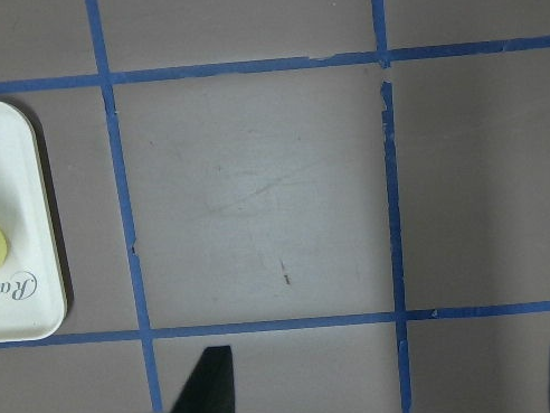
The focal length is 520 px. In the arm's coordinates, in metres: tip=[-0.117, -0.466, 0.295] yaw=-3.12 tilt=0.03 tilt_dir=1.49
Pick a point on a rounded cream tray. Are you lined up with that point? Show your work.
Rounded cream tray: pixel (27, 179)
Where the gripper would land: (366, 183)
Error right in the picture ≈ -0.301 m
Error up in the picture ≈ 0.010 m
Picture right, in the arm's axes = (cos(yaw), sin(yaw)) = (cos(-3.12), sin(-3.12)) = (-1.000, -0.022)
Picture up, in the arm's axes = (-sin(yaw), cos(yaw)) = (0.022, -1.000)
Move = error right · picture right + error up · picture up = -0.301 · (-1.000, -0.022) + 0.010 · (0.022, -1.000) = (0.301, -0.003) m
Target = tip + move = (-0.117, -0.466) + (0.301, -0.003) = (0.184, -0.469) m
Distance to move = √(0.301² + (-0.003)²) = 0.301 m
Lined up (within 0.02 m)? 0.301 ≥ 0.02, so no
